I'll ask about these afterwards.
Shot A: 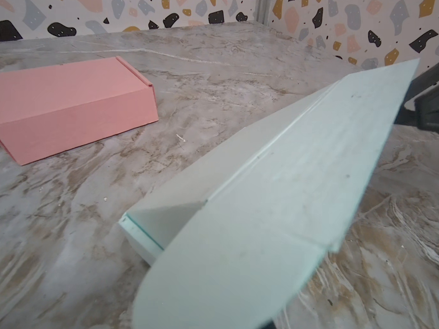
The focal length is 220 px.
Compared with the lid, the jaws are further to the right in the image.
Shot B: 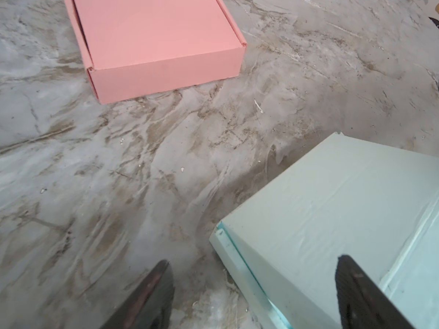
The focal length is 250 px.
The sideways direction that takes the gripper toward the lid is right.
